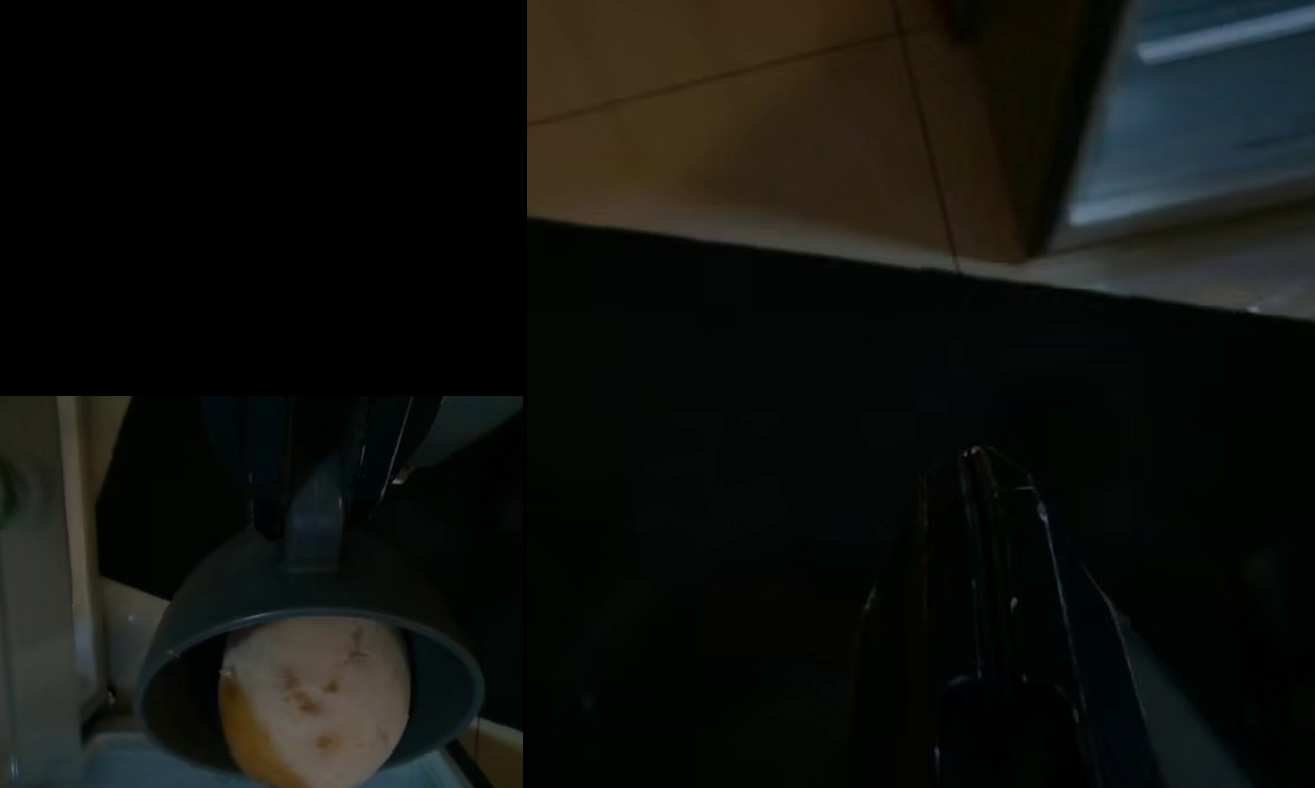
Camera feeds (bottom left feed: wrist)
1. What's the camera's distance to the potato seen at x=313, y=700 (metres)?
Maybe 0.099 m.
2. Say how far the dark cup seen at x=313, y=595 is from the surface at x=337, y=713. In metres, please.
They're about 0.032 m apart.
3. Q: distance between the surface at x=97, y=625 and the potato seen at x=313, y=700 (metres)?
Looks like 0.566 m.
